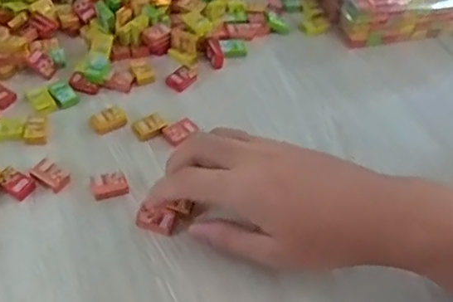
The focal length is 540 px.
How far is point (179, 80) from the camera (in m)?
0.484
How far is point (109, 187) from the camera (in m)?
0.399
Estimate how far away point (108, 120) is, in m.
0.441
